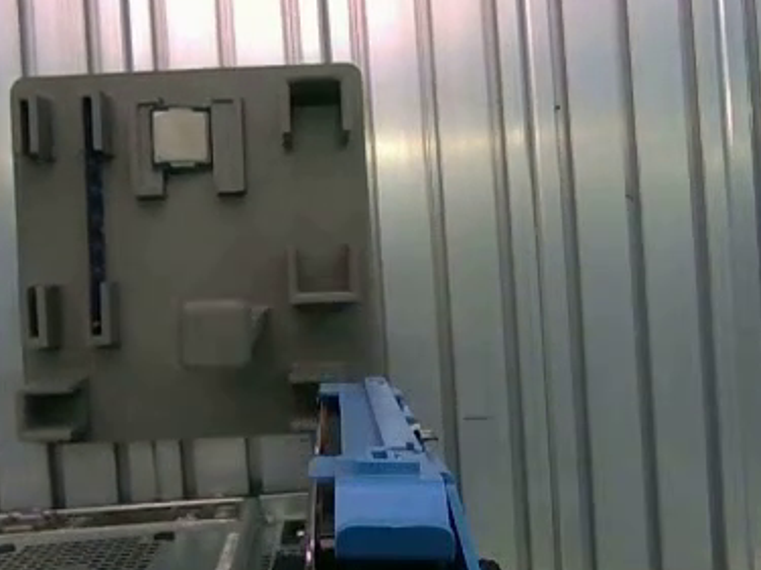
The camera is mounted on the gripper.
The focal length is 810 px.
Would someone be mistaken to describe the small square chip at x=179, y=132 as smaller than the grey fixture plate at x=234, y=224? no
Suppose a life-size photo of the small square chip at x=179, y=132 is scaled to the real-world size of the grey fixture plate at x=234, y=224. Does it get reduced? no
